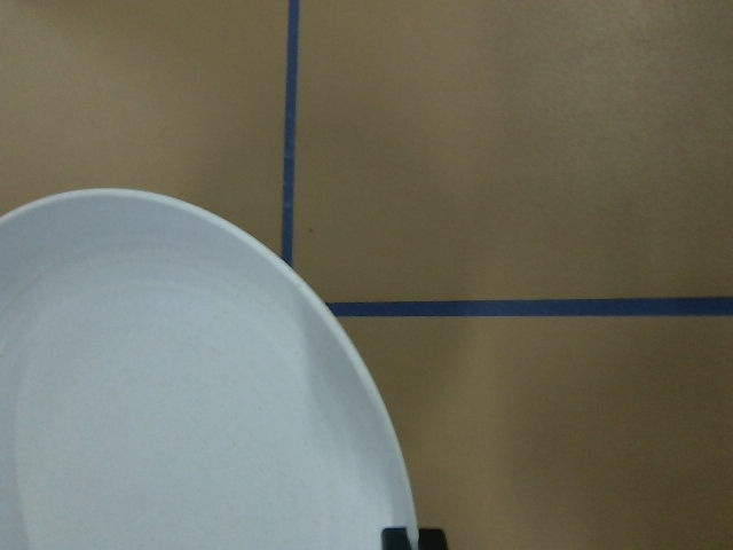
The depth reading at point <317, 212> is 385 mm.
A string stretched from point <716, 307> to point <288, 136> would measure 298 mm.
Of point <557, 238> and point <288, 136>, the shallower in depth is point <557, 238>.
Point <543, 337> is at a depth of 314 mm.
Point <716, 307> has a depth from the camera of 281 mm.
